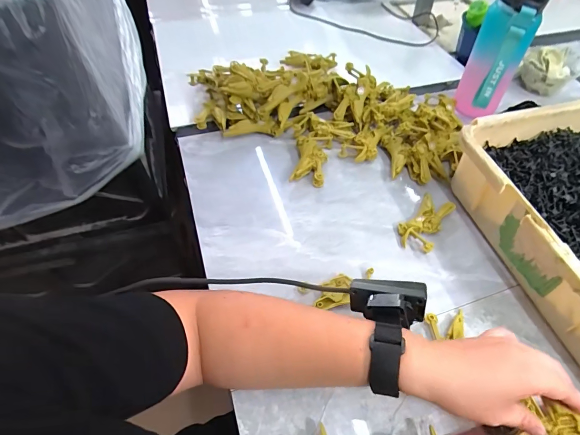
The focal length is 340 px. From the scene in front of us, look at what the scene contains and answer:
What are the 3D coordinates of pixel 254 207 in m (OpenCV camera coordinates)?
(-0.045, -0.012, 0.477)

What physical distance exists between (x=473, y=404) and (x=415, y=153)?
1.182 ft

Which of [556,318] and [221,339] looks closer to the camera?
[221,339]

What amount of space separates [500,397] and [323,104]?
514 mm

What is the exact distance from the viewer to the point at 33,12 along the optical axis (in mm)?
358

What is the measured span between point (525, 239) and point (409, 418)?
0.24 m

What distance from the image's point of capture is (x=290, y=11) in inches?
33.51

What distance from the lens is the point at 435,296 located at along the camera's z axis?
0.38 meters

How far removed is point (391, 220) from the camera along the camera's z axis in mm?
457

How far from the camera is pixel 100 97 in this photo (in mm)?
437

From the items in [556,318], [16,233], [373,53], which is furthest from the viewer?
[373,53]

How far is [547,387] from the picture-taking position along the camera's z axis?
22.1 cm

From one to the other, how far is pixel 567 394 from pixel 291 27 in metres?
0.93

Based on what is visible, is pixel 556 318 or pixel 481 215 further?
pixel 481 215

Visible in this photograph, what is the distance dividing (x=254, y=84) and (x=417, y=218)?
0.33 m

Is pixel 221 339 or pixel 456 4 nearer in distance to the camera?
pixel 221 339

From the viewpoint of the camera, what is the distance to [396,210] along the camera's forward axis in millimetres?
467

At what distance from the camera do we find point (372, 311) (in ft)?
0.93

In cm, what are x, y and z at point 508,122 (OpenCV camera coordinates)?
(29.7, -12.8, 43.8)

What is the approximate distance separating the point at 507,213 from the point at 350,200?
20.3cm

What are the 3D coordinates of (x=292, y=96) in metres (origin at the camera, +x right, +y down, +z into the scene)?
(0.008, -0.187, 0.553)

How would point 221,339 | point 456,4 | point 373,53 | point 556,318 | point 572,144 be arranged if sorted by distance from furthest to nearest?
point 456,4
point 373,53
point 572,144
point 556,318
point 221,339

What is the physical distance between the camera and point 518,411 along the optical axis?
0.23 metres
